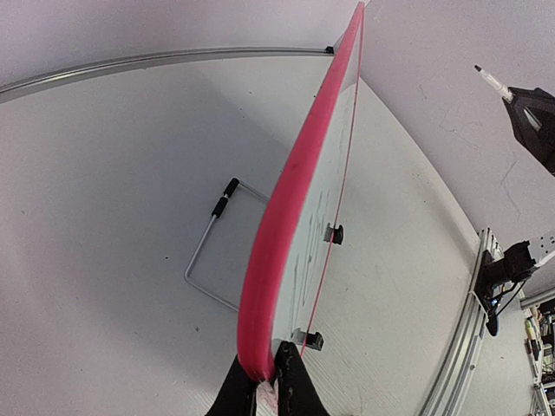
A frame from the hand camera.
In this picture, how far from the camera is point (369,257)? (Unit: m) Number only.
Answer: 0.450
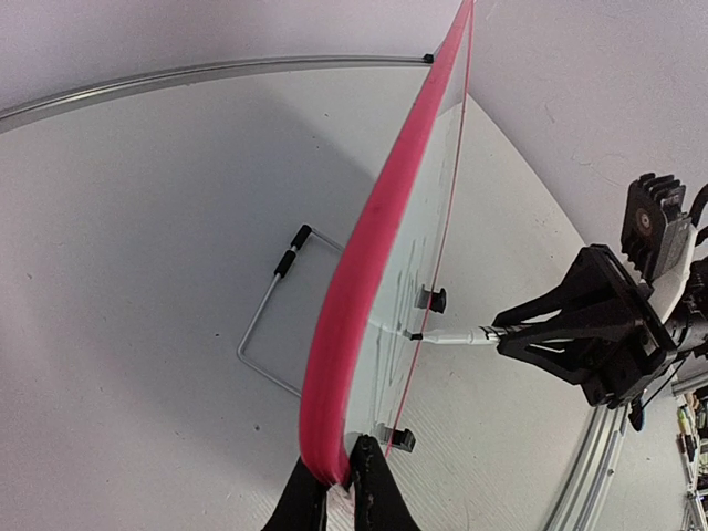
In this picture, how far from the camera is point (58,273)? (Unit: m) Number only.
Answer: 0.248
